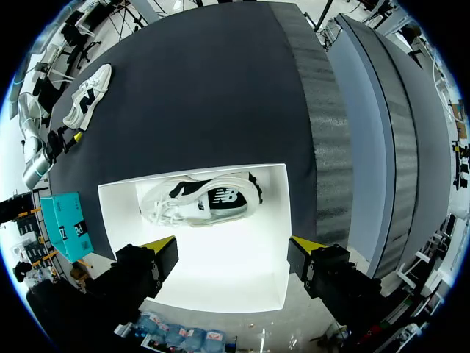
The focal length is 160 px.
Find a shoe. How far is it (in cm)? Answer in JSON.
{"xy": [183, 200], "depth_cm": 29.1}
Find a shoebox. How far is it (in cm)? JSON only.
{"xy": [230, 268], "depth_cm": 37.9}
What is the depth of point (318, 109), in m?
0.32
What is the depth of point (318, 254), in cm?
6.6
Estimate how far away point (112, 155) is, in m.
0.39
